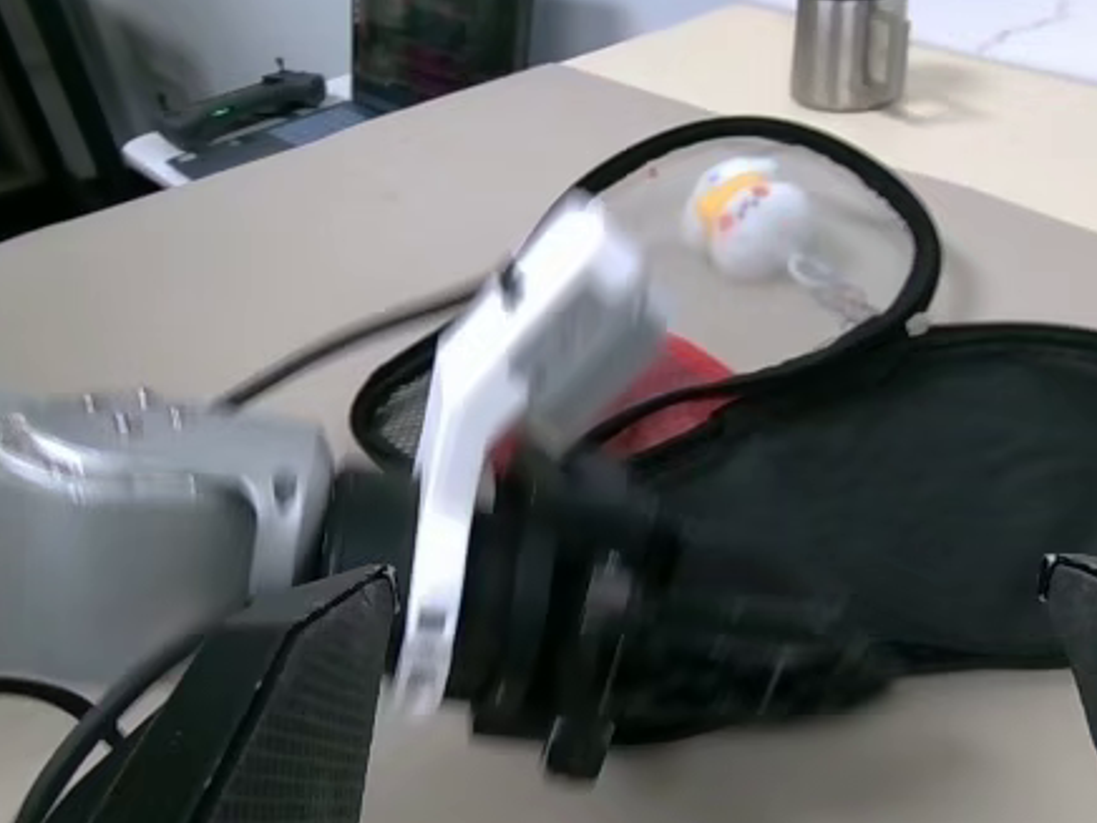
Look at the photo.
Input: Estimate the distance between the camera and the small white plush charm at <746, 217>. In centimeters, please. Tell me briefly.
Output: Maybe 48.0cm.
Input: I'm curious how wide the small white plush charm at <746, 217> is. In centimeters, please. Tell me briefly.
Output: I'd put it at 6.1cm.
